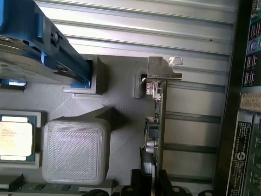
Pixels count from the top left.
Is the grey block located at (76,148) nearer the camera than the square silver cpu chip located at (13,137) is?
Yes
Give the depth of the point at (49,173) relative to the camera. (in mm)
The depth is 80 mm.
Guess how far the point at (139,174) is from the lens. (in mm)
119 mm, roughly.
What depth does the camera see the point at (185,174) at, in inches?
Somewhere near 8.9 in.
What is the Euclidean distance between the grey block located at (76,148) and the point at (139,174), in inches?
It comes to 2.2 in.
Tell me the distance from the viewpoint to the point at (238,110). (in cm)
20.9 cm or so.
